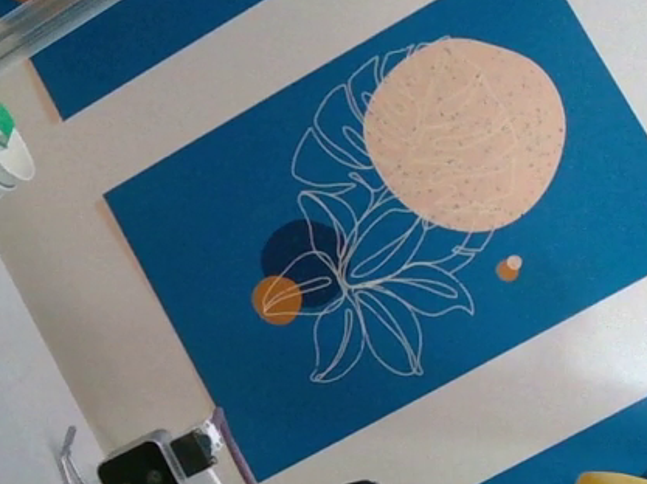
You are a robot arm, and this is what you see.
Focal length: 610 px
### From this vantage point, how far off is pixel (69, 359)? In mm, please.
751 mm.

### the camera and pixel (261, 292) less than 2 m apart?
Yes.

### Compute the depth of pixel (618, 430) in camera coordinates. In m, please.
0.740 m.

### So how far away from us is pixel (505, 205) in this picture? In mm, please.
762 mm.

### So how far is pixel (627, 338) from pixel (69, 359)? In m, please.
0.687 m.

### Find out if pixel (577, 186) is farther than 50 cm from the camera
Yes.

